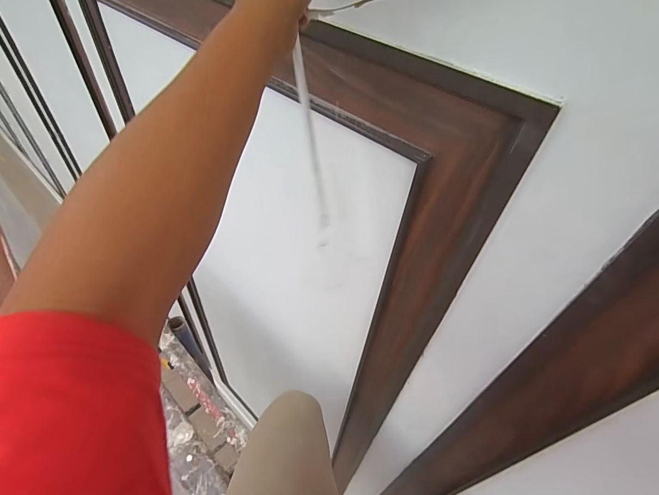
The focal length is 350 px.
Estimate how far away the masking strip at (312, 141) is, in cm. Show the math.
Edge pixels: (296, 37), (326, 245)
Real size ≈ 23.2 cm
Size in the image = √((326 - 296)² + (245 - 37)²) = 210 px
Depth = focal length · real size / size in the image = 350 · 23.2 / 210 = 38.7 cm
